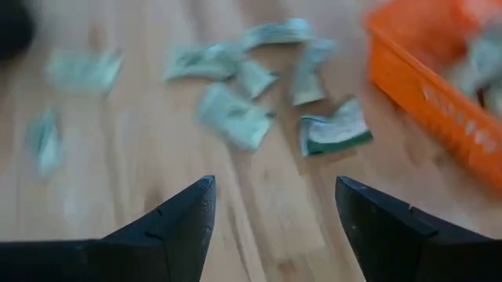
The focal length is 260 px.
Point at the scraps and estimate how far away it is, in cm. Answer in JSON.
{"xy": [234, 113], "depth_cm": 19.8}
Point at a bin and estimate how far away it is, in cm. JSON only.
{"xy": [439, 86], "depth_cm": 13.3}
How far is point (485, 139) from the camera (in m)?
0.13
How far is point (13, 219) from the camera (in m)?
0.20
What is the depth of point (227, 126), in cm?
19.7
